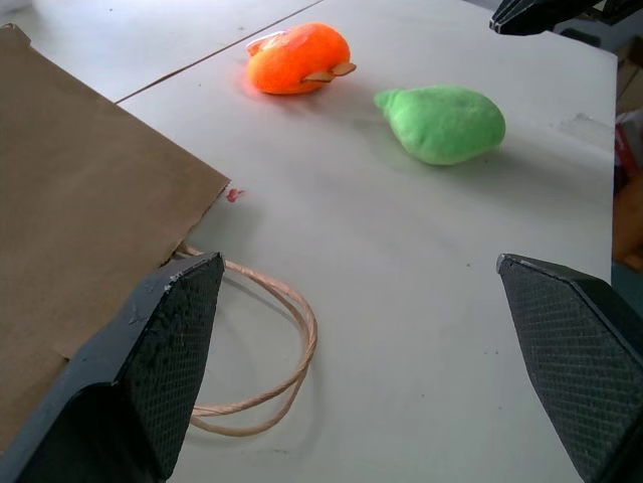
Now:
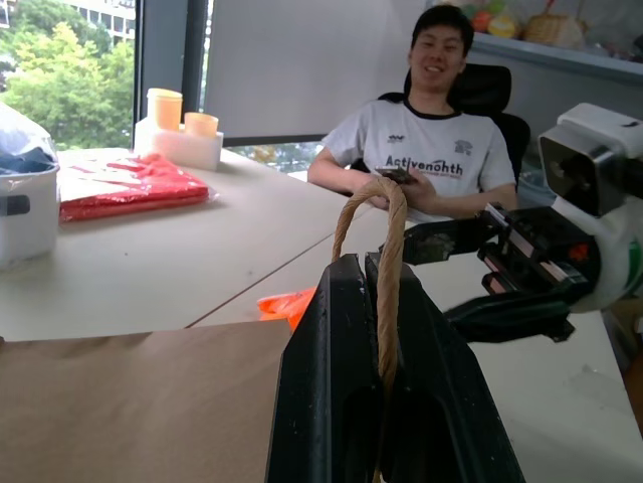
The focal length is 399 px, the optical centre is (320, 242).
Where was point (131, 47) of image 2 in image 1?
out of view
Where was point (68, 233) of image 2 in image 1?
out of view
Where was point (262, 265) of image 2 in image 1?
[255, 20]
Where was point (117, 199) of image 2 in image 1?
out of view
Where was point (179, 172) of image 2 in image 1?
out of view
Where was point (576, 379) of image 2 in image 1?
[566, 124]
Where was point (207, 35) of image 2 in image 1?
out of view
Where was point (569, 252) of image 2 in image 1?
out of view
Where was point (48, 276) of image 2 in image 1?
[36, 27]
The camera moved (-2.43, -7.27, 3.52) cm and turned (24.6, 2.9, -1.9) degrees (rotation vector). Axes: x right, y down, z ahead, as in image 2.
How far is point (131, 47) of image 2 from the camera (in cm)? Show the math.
In image 1: out of view, so can't triangulate
Depth ≈ 106.0 cm
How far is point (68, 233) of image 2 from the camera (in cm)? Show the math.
In image 1: out of view, so can't triangulate
Depth ≈ 43.8 cm
